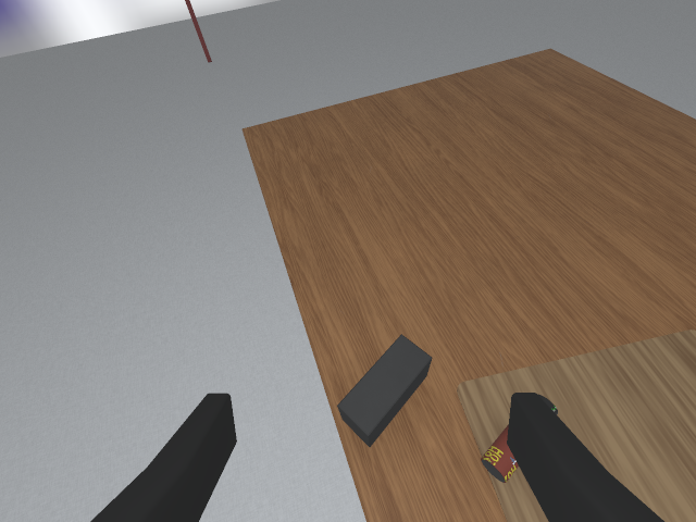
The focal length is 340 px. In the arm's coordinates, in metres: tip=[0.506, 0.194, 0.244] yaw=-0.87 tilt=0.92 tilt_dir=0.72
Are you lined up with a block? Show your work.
Block: pixel (384, 389)
Where the gripper would land if it went straight down: (377, 488)
Gap right in the picture ~ 0.008 m
Gap up in the picture ~ 0.060 m
Picture right, in the arm's axes = (cos(yaw), sin(yaw)) = (cos(-0.87), sin(-0.87)) = (0.645, -0.764)
Picture up, in the arm's axes = (-sin(yaw), cos(yaw)) = (0.764, 0.645)
Move = gap right * picture right + gap up * picture up = 0.008 * (0.645, -0.764) + 0.060 * (0.764, 0.645) = (0.051, 0.033) m
Target = tip + move = (0.506, 0.194) + (0.051, 0.033) = (0.557, 0.227) m
Length of the move = sqrt(0.051**2 + 0.033**2) = 0.061 m
Lined up (within 0.02 m)? 0.061 >= 0.02, so no
